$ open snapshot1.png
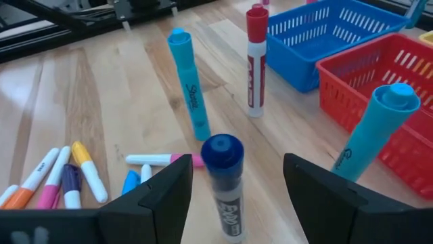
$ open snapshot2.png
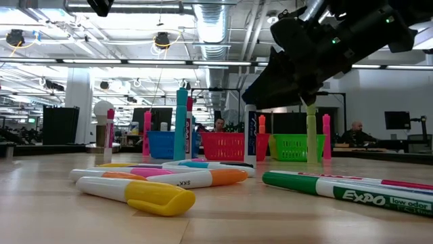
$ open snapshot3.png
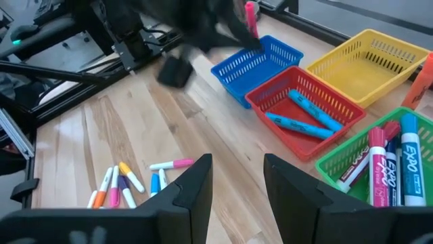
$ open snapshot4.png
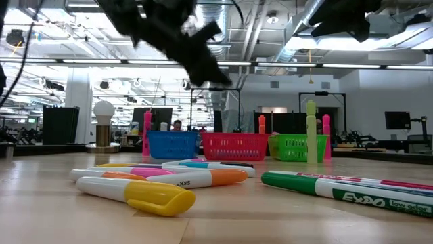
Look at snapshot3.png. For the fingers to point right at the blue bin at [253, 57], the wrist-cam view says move up.
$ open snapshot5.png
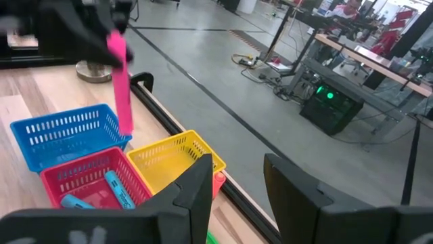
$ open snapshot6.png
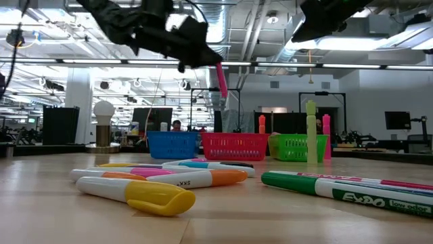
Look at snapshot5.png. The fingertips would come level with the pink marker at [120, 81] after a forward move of 14.3 centimetres.
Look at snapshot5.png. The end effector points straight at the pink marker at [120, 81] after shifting 11.7 centimetres to the left and 1.4 centimetres up.
